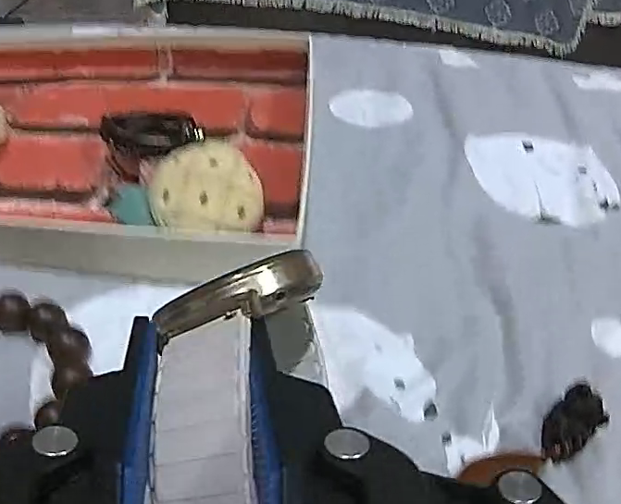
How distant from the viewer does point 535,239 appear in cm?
31.0

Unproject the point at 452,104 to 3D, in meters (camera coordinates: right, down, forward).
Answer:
(0.110, -0.108, 0.416)

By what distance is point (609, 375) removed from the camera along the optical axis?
0.24m

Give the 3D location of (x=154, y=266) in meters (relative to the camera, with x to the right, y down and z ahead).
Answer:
(-0.075, 0.008, 0.270)

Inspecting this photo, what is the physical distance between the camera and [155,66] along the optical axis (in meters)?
0.44

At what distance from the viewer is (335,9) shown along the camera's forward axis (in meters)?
1.44

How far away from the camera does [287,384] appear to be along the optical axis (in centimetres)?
9.4

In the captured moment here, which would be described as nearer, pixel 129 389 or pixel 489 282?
pixel 129 389

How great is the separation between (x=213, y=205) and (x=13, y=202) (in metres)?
0.14

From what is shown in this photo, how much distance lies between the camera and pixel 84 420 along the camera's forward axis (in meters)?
0.08

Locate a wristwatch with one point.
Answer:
(239,295)

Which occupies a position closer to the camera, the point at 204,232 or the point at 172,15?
the point at 204,232

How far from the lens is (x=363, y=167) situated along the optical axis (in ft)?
1.17

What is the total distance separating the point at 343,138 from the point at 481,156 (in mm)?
94

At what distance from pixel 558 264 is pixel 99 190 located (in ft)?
0.89

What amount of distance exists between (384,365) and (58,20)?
277.8 cm

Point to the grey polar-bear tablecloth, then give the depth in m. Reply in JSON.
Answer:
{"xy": [609, 253], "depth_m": 0.303}

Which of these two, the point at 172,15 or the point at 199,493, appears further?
the point at 172,15

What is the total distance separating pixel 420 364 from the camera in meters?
0.25
